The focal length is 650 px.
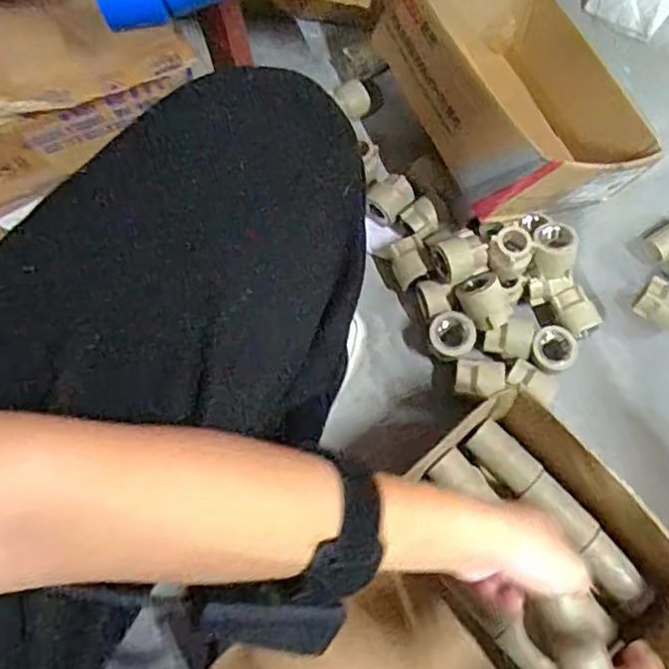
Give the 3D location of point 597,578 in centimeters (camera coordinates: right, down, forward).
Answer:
(22.1, 19.9, 54.8)

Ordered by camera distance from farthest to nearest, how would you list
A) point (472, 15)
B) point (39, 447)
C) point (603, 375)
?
point (472, 15), point (603, 375), point (39, 447)

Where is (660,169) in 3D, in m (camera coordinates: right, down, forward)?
(0.380, -0.191, 0.693)

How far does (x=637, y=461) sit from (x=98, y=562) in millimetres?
541

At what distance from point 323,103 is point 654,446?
1.706ft

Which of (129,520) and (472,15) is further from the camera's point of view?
(472,15)

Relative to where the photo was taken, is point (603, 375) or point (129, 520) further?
point (603, 375)

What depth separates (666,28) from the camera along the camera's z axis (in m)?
0.756

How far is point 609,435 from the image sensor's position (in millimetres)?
637

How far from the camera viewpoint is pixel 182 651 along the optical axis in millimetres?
602

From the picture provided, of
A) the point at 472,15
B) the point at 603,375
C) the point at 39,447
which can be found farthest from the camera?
the point at 472,15

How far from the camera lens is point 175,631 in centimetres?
60.0

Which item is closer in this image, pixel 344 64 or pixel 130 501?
pixel 130 501

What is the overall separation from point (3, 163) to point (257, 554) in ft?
1.412

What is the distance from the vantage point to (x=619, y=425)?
0.641 meters

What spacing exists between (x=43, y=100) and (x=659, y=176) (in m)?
0.626

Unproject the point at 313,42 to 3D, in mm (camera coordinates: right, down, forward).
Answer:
(-27, -384, 812)

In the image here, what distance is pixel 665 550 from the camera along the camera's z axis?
49.7 centimetres

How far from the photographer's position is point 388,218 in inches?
27.70

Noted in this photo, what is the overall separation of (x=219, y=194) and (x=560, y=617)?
346 mm

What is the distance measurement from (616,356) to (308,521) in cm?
49.2

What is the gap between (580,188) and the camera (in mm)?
609

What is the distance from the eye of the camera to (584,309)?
63.3cm
